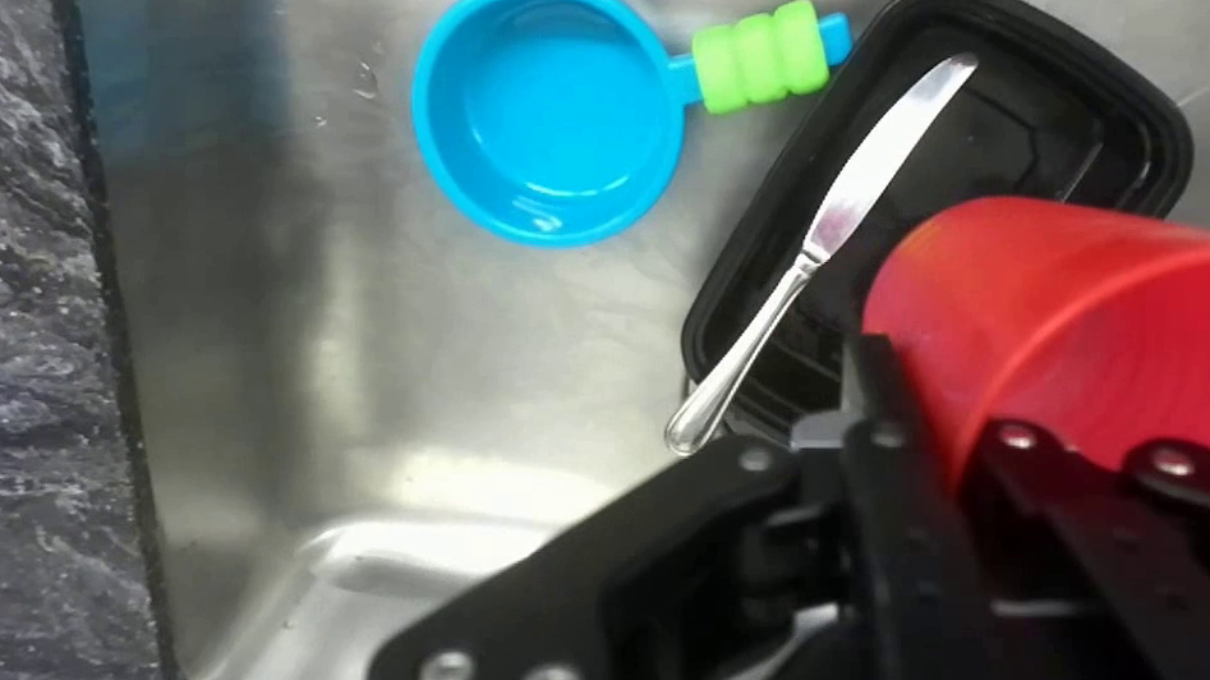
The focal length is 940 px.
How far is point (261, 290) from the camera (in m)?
0.461
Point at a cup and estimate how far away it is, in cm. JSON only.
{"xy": [1196, 332], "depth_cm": 17.8}
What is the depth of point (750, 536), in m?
0.115
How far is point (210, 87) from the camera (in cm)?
39.6
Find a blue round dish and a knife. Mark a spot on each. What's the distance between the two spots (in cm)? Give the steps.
Blue round dish: at (544, 108), depth ≈ 43.5 cm
Knife: at (877, 166), depth ≈ 43.9 cm
Difference across the image ≈ 15.7 cm
Depth difference = 43.9 − 43.5 = 0.4 cm
Total distance = √(difference across the image² + depth difference²) = √(15.7² + 0.4²) = 15.7 cm
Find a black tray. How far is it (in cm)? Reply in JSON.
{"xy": [1043, 101], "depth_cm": 42.0}
